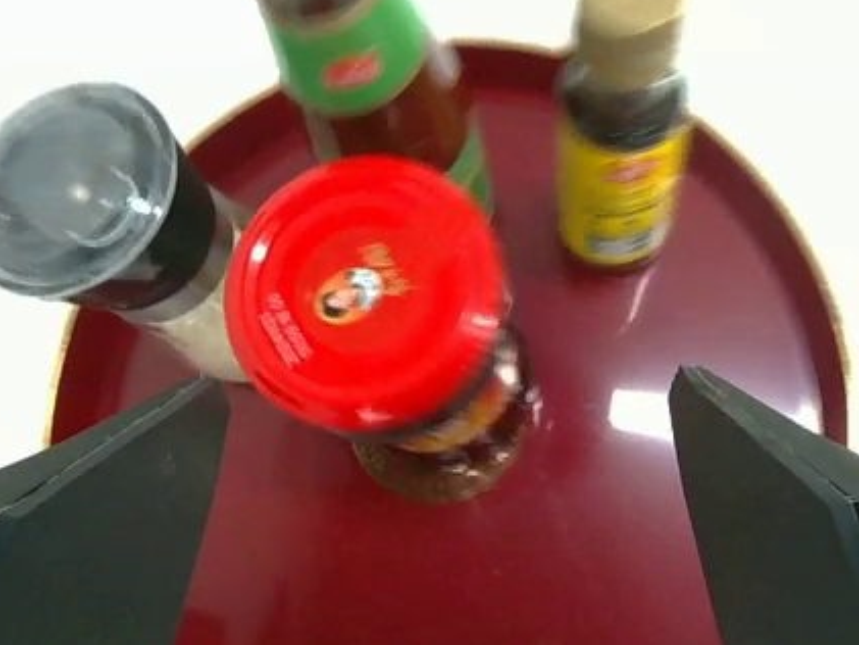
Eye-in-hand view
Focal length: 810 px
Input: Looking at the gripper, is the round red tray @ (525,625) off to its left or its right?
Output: right
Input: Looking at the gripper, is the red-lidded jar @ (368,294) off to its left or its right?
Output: left
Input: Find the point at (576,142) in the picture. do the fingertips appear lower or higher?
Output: lower
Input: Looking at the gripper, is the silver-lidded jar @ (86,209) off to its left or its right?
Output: left
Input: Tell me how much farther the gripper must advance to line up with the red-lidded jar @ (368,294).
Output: 37 mm
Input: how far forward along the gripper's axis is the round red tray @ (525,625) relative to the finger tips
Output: 10 mm
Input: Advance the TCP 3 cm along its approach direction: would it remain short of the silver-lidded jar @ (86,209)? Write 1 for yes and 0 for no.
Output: 1
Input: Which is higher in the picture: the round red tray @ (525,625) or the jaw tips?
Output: the jaw tips
